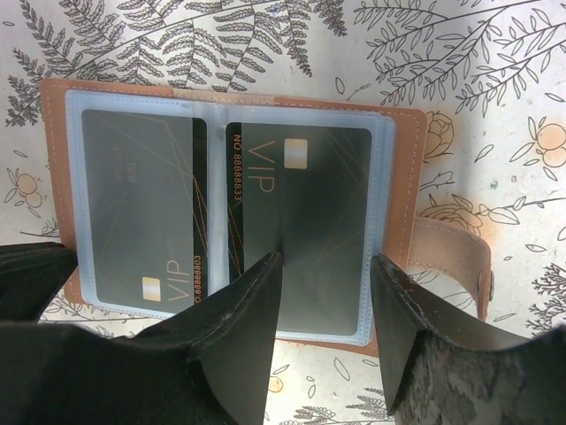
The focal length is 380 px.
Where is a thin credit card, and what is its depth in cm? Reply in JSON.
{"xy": [299, 166], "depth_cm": 14.7}
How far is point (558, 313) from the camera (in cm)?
15.6
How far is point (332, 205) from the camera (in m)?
0.151
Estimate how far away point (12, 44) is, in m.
0.163
